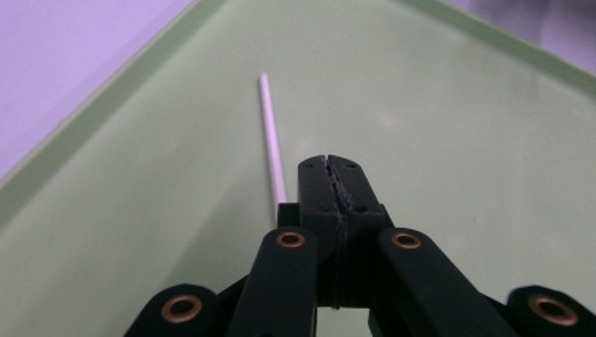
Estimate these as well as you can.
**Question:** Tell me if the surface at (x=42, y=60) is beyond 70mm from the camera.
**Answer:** yes

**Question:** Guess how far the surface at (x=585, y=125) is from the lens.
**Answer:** approximately 21.4cm

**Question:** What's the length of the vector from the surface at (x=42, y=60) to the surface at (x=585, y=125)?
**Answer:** approximately 31.0cm

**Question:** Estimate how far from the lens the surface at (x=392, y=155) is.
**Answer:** approximately 17.6cm

